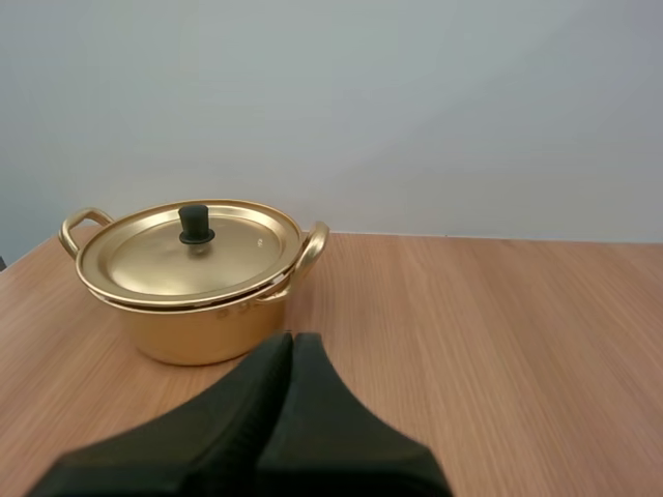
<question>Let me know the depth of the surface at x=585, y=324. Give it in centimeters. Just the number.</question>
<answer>36.0</answer>
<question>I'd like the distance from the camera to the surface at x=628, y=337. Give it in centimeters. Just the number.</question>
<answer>34.5</answer>
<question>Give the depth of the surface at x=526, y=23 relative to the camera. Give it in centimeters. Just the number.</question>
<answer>38.6</answer>
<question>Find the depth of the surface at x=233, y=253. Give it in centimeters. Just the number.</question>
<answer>30.8</answer>
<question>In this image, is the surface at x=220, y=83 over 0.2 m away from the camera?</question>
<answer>yes</answer>
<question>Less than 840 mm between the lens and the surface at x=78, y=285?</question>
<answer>yes</answer>
